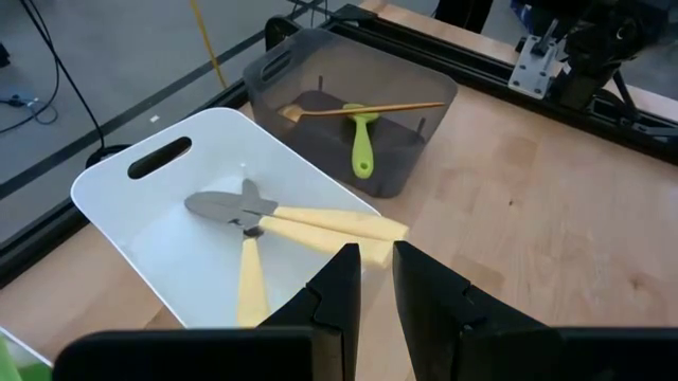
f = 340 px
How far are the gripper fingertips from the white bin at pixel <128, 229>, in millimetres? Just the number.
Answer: 258
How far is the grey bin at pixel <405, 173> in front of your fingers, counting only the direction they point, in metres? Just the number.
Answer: 0.233
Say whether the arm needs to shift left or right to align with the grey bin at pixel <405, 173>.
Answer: right
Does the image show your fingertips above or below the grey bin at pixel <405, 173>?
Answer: below
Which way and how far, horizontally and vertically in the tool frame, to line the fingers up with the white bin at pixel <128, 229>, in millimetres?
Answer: left by 189, down by 70
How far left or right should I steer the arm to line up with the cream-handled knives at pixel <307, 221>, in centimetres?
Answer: left by 3.6
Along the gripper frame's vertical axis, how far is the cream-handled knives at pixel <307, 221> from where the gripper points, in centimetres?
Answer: down by 5.0
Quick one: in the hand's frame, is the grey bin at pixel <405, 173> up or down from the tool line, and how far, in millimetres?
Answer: down by 42
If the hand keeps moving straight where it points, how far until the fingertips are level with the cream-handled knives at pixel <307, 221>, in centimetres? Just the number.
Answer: 13.3
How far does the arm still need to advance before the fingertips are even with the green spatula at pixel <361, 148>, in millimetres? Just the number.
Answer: 194
